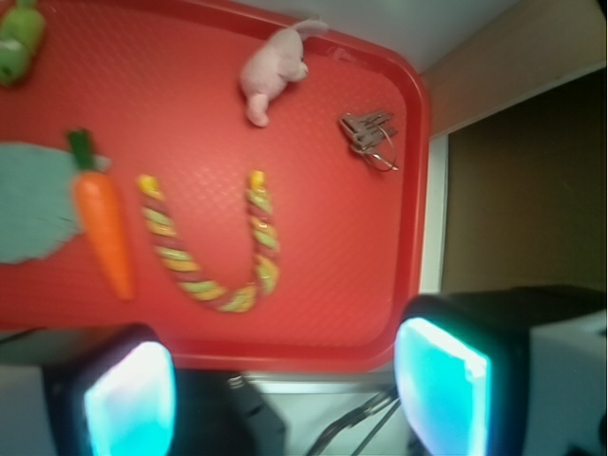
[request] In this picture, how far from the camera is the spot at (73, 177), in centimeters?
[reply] 22.2 cm
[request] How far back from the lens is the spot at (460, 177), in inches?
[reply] 12.1 in
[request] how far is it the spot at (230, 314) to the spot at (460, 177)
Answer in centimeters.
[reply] 25.7 cm
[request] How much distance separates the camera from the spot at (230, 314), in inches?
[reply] 10.0 in
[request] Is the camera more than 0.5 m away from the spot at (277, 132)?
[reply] no
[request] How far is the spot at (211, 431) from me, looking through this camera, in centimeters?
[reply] 22.5 cm
